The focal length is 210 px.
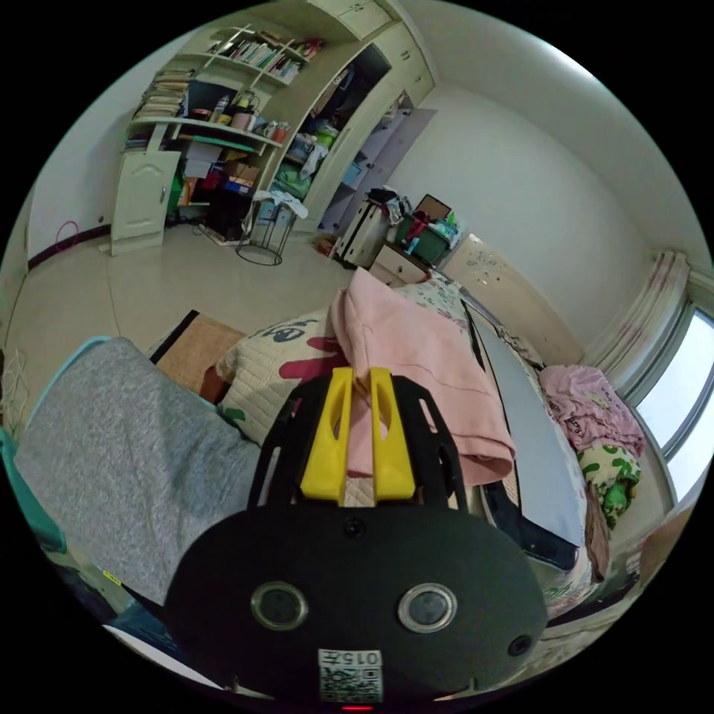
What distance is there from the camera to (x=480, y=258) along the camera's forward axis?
2.493 metres

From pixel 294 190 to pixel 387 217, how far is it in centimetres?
127.1

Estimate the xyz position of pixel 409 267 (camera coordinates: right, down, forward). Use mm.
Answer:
(605, -1172, 2321)

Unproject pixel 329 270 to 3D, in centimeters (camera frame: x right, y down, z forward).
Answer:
(-38.3, -123.2, 255.7)

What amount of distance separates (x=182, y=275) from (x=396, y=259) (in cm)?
225.1

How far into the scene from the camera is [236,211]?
1643 millimetres

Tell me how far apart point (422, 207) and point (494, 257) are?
4.285ft

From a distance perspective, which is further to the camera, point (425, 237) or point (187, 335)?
point (425, 237)

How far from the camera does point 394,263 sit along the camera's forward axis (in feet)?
7.833

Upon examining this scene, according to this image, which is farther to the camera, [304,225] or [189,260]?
[304,225]

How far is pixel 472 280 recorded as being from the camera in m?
2.638

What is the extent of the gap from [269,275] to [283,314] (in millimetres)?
611

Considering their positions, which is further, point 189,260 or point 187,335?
point 189,260

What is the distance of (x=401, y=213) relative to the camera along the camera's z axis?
2431mm

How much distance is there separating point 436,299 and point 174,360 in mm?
1586

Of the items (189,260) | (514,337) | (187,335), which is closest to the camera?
(187,335)

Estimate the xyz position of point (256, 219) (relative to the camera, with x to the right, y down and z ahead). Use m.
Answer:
(-1.180, -1.681, 1.898)

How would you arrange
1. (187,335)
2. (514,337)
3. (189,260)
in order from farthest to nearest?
1. (514,337)
2. (189,260)
3. (187,335)

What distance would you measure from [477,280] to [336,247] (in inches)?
84.22

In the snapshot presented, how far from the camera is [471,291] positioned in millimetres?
2698

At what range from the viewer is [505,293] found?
8.270 ft

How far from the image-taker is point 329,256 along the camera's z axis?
2908 millimetres

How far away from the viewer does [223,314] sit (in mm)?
1194
